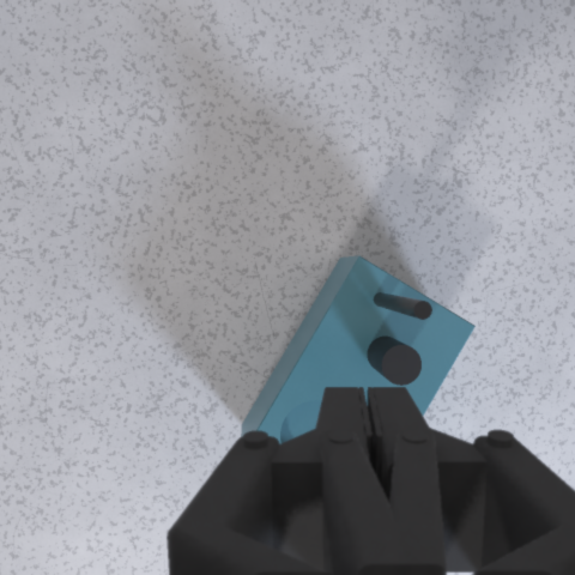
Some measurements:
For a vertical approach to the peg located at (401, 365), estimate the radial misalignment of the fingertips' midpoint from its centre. 2.5 cm.
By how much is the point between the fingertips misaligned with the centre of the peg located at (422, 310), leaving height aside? 3.4 cm.
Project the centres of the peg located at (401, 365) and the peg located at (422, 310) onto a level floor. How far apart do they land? 2.1 cm.
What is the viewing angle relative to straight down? 4°.
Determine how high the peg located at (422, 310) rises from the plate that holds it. 6.1 cm.
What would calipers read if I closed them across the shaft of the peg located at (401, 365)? 1.4 cm.
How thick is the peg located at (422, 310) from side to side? 0.5 cm.
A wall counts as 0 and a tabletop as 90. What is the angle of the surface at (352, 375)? 90°.
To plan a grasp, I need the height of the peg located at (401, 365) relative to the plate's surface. 2.8 cm.
